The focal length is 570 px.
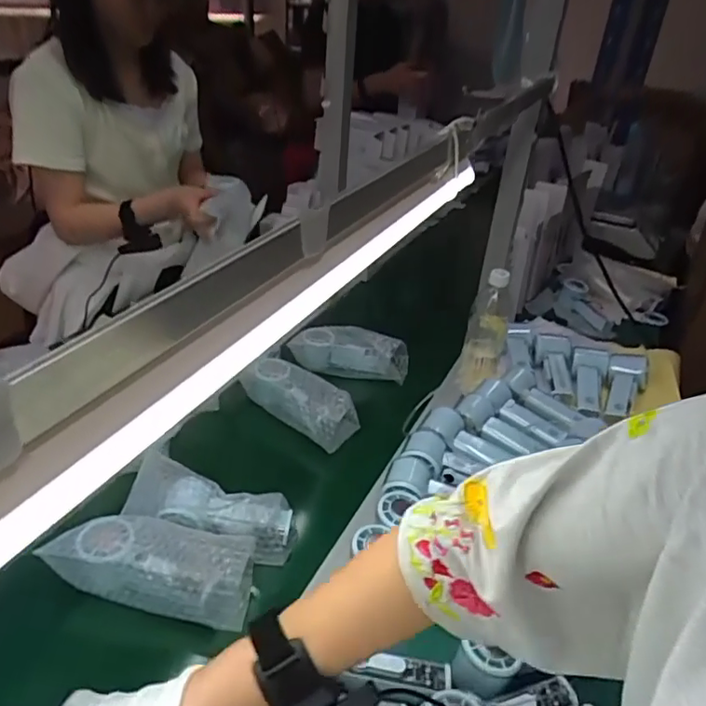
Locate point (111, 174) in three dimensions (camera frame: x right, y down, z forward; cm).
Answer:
(-44.7, -33.0, 105.1)

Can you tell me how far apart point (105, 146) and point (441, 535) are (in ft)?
3.15

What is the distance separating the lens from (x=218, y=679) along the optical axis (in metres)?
0.34

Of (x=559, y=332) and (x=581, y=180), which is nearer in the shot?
(x=559, y=332)

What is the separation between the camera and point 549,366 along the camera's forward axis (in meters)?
0.97

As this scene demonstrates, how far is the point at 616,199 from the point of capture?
1.87 metres

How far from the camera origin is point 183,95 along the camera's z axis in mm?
1121

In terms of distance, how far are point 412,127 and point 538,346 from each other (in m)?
0.83

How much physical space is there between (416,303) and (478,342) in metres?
0.13

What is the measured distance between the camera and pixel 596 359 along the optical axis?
0.96 meters

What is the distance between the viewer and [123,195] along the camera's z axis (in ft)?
3.56

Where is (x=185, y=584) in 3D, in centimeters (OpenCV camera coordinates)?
(-16.7, 23.2, 56.9)

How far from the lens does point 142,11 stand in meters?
0.88

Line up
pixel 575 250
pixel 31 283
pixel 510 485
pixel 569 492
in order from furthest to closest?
1. pixel 575 250
2. pixel 31 283
3. pixel 510 485
4. pixel 569 492

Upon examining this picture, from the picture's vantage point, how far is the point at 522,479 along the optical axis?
1.077 feet

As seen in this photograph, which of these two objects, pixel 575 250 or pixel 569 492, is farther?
pixel 575 250

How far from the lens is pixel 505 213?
3.041 ft

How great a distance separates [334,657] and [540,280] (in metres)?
1.15

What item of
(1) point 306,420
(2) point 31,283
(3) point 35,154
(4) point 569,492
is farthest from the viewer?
(2) point 31,283

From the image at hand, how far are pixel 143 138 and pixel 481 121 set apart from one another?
743 mm

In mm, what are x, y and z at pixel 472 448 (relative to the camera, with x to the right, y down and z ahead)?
(166, 132, 789)

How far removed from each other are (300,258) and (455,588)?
0.718ft

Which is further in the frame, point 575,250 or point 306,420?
point 575,250
